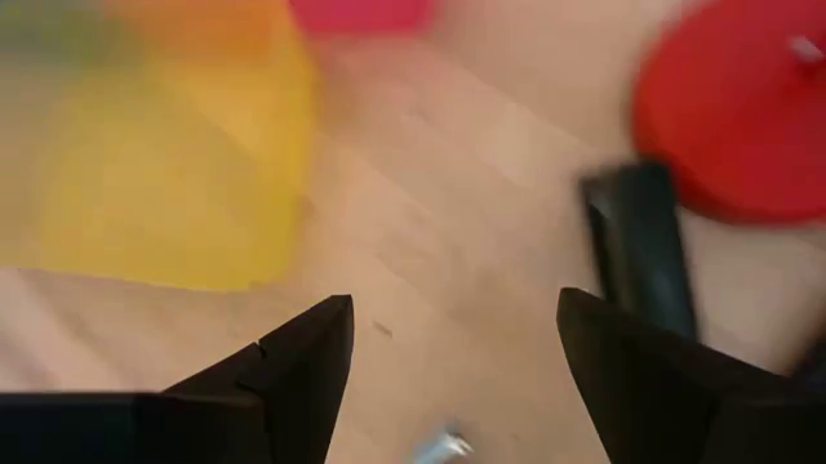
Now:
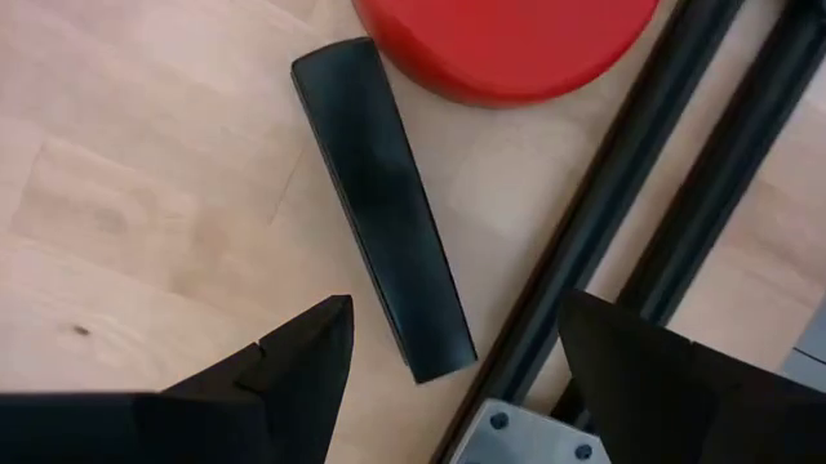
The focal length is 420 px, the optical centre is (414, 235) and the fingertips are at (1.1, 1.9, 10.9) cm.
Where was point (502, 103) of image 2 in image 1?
[767, 224]
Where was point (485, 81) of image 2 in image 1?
[754, 207]
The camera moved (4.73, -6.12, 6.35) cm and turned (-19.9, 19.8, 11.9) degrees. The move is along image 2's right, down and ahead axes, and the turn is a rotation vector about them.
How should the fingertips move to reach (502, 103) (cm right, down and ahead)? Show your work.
In image 1: (767, 224)
Lens distortion: small
Without the rotation = (767, 224) rotated by (19.9, -19.8, -11.9) degrees = (566, 34)
Parallax in y = 34 - 103 = -69 px
Pixels from centre = 34 - 235 = -201 px
Depth = (focal length * move down - pixels from centre * move ahead) / parallax = (420 * (-6.12) - (-201) * 6.35) / (-69) = (-2570.4 - (-1276.35)) / (-69) = -1294.05 / (-69) = 18.8 cm
Right of the camera = (x - centre x) * depth / focal length = (502 - 414) * 18.8 / 420 = 3.9 cm
Down from the camera = (y - centre y) * depth / focal length = (103 - 235) * 18.8 / 420 = -5.9 cm
From the fingertips = (right, down, depth) - fingertips = (3.9, -5.9, 18.8) - (1.1, 1.9, 10.9) = (2.8, -7.8, 7.9) cm
Would the fingertips close on that exact spot? no
